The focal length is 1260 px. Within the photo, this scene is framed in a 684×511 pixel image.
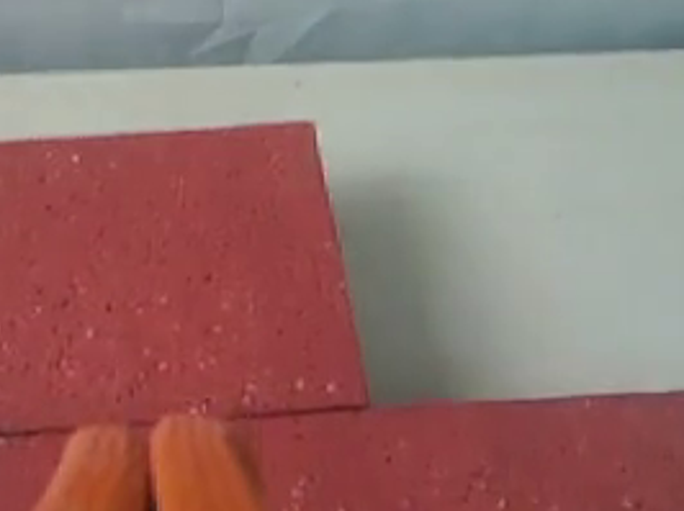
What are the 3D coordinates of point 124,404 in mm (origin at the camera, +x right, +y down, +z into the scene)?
(-66, 46, 386)

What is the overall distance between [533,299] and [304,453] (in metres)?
0.136

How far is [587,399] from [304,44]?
21.6 centimetres

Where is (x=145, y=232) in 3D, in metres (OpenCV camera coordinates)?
(-0.066, -0.008, 0.423)

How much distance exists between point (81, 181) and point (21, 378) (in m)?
0.080

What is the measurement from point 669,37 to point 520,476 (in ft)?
0.855

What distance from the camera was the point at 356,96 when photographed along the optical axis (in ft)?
1.754

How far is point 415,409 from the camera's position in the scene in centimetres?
39.5

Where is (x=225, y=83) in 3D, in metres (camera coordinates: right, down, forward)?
(-0.049, -0.073, 0.532)

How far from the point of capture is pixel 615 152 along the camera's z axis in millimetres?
529

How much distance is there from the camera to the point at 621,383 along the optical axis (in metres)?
0.468

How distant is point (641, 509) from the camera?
386 millimetres

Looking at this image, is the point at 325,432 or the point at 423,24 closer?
the point at 325,432

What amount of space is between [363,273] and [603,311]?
87 mm

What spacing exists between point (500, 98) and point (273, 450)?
0.717 feet

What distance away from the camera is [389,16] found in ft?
1.779

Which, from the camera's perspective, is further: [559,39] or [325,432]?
[559,39]

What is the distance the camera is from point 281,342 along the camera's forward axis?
40.4cm

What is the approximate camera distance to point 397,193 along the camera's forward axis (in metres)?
0.506

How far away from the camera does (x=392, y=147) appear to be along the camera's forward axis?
1.704 feet
